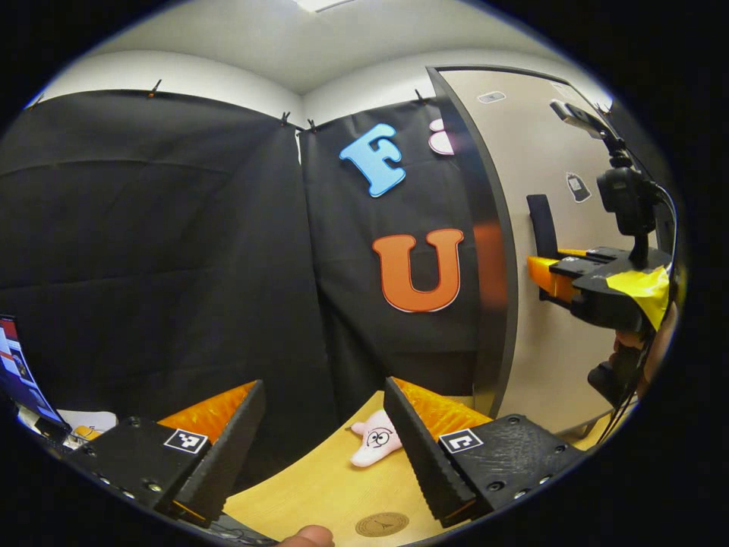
Query: distance camera the spot at (358,316)
Result: About 895 millimetres.
Query: How far is the spot at (198,147) from where the picture was taken?
Result: About 557 millimetres.
Query: Please compute the straight-line distance between the spot at (426,327) and the spot at (198,147).
Result: About 1038 millimetres.
Query: how far away is the spot at (159,404) from the camera in this shot
Result: About 451 millimetres.
Query: Check if the spot at (283,269) is closer to camera than the spot at (181,173). Return a boolean.
Result: False
